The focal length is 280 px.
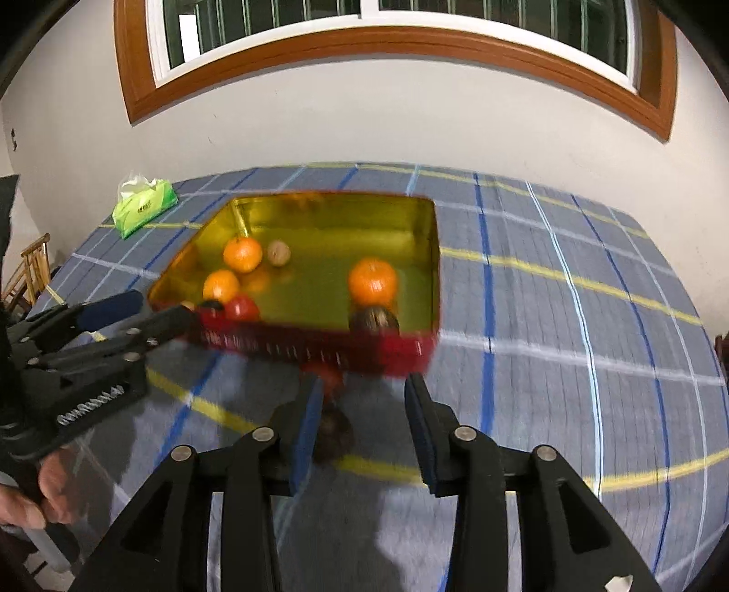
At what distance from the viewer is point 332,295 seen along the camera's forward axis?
0.249 meters

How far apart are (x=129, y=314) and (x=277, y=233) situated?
0.204 m

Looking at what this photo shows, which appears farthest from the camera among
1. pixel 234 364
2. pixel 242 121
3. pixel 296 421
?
pixel 242 121

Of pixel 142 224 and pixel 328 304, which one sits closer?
pixel 328 304

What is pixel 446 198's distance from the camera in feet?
1.205

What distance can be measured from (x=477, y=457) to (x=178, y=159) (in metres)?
0.966

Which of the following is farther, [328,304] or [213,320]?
[328,304]

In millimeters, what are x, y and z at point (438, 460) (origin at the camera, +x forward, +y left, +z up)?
(66, -21, -41)

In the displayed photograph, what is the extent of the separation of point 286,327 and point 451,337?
12.6 centimetres

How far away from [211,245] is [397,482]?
29.0cm

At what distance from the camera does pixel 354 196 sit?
0.280m

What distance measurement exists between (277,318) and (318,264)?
7.4 centimetres

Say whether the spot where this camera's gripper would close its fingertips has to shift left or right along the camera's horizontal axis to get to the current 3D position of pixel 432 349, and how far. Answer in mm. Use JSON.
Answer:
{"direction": "right", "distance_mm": 41}

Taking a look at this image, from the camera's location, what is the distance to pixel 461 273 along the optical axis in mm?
262

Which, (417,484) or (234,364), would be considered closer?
(417,484)

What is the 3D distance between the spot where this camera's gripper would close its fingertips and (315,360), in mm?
66

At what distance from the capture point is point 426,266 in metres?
0.269

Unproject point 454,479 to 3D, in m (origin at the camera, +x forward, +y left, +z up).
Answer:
(0.060, -0.024, -0.044)

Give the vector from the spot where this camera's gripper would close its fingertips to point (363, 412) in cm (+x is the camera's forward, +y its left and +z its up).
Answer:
(4.8, 0.0, -3.2)

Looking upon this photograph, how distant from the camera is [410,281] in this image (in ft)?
0.839

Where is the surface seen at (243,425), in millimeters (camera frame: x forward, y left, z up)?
(171, 83, -81)

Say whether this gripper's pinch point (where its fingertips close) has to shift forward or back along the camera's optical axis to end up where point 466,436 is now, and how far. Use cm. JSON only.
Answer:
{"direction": "back", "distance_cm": 5.8}

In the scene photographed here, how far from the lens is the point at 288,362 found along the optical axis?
198 mm

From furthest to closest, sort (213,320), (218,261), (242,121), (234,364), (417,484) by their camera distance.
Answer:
(242,121), (218,261), (234,364), (213,320), (417,484)

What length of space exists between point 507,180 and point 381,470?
499 mm

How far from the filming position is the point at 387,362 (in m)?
0.176

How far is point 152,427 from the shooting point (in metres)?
0.164
